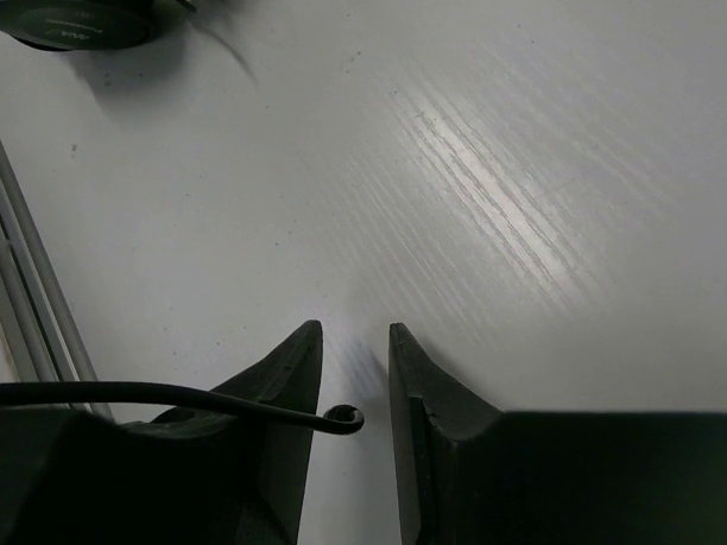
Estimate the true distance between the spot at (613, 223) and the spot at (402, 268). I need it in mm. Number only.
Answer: 68
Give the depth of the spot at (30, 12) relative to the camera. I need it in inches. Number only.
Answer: 7.6
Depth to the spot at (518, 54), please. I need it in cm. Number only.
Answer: 15.4
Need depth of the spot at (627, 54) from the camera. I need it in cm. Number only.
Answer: 14.0
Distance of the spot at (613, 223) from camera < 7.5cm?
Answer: No.
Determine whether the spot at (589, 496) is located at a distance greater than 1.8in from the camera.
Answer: No.
